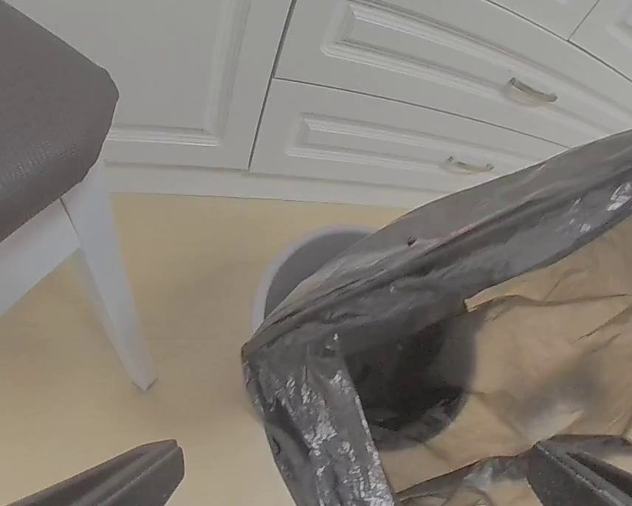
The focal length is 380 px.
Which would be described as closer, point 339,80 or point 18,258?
point 18,258

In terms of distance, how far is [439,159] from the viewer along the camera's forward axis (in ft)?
2.16

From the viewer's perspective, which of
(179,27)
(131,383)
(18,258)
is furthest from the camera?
(131,383)

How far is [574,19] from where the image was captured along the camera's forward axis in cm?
42.3

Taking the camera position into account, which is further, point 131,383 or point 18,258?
point 131,383

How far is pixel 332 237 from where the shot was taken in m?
0.39

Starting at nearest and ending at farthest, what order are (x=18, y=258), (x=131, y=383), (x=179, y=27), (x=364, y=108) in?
1. (x=18, y=258)
2. (x=179, y=27)
3. (x=131, y=383)
4. (x=364, y=108)

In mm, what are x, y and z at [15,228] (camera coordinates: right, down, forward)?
(-108, -9, 119)

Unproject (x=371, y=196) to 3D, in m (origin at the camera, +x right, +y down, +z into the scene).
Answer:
(0.107, -0.110, 0.732)

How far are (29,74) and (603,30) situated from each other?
0.68 metres

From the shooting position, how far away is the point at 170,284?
55.9cm

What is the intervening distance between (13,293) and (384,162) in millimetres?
583

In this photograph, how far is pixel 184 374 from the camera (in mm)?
494

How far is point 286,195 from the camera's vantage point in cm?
68.7

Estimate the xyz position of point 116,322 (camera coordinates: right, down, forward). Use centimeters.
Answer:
(-15.8, 5.4, 28.3)

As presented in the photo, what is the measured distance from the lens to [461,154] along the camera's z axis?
0.65m

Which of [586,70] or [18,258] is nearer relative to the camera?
[18,258]

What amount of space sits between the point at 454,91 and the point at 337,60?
192 millimetres

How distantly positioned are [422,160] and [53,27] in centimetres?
58.2

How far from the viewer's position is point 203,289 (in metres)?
0.57

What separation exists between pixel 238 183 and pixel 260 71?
0.721 feet

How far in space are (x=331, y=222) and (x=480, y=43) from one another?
39.7cm

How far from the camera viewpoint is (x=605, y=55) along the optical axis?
0.47m
